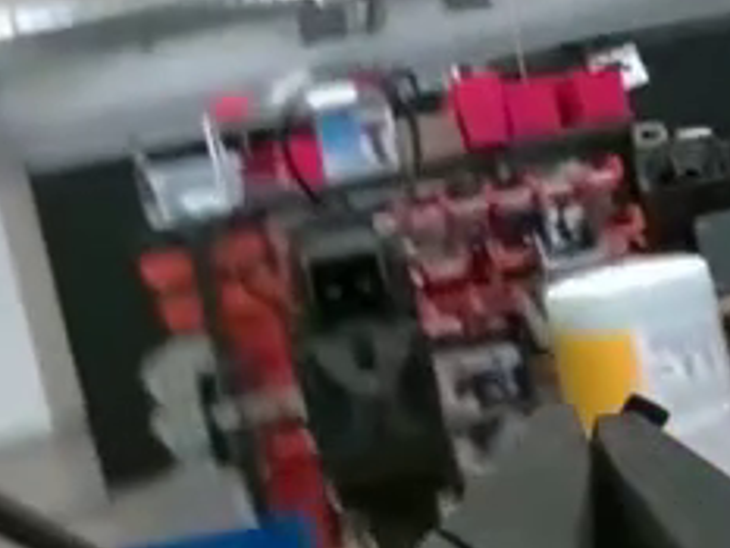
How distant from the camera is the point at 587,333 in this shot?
0.605 m

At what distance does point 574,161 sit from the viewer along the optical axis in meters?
2.660

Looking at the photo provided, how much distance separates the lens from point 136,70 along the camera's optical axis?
4.285 metres

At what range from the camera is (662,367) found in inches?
23.29

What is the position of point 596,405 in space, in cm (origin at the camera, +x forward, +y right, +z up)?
(60.7, 14.0, -7.9)

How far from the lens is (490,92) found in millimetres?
2699

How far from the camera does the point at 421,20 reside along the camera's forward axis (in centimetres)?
422.7

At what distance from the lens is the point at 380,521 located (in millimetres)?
692

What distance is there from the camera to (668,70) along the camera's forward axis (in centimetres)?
393.9

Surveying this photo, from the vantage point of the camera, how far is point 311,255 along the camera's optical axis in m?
0.568
